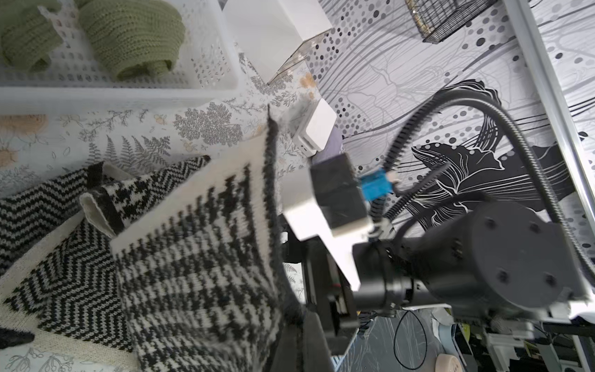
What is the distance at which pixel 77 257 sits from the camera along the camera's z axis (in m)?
0.286

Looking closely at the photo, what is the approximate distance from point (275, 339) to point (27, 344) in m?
0.349

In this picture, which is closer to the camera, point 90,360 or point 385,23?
point 90,360

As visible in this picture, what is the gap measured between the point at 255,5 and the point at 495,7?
0.507 metres

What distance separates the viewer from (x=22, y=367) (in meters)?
0.245

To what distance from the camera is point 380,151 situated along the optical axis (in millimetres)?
765

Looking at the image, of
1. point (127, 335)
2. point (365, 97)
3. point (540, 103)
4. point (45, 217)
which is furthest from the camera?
point (365, 97)

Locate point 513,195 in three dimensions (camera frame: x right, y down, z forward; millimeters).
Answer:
(546, 23, 596)

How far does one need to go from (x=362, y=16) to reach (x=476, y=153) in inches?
18.24

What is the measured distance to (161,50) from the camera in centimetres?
36.0

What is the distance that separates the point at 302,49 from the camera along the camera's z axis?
1.776ft

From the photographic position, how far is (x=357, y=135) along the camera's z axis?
0.797 meters

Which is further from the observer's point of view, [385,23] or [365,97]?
[365,97]

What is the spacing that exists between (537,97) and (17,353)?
3.029 ft

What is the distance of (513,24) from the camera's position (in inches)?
19.11

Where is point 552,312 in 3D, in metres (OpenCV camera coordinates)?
(0.155, 0.072, 0.142)

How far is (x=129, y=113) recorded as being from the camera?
376mm

